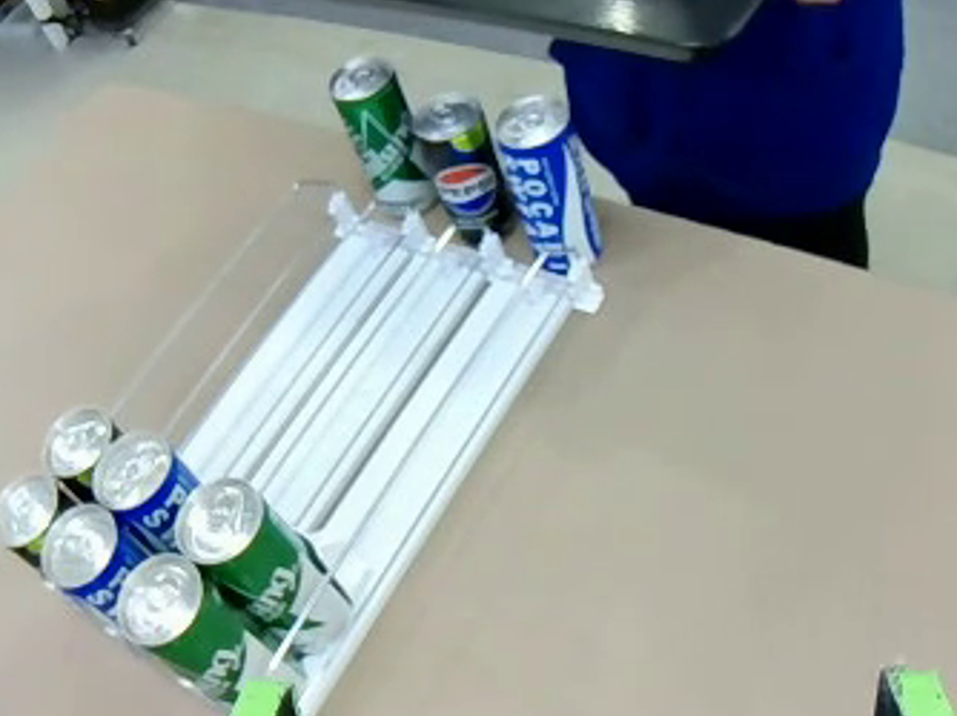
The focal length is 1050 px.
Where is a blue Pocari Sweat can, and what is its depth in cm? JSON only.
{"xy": [540, 150], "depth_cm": 67.2}
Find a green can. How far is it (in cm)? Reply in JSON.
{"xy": [368, 93], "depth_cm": 73.1}
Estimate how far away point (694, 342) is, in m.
0.713
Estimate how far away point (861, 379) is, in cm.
67.3
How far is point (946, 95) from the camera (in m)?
2.098
